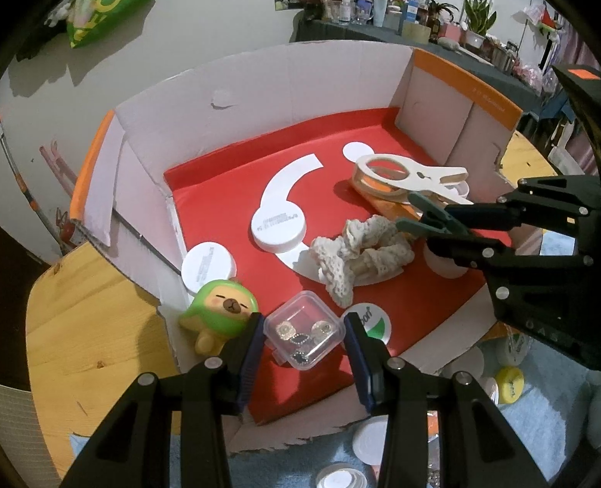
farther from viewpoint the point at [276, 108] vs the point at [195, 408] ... The point at [276, 108].
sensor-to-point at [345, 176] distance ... 203 mm.
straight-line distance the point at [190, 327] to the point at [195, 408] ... 66 mm.
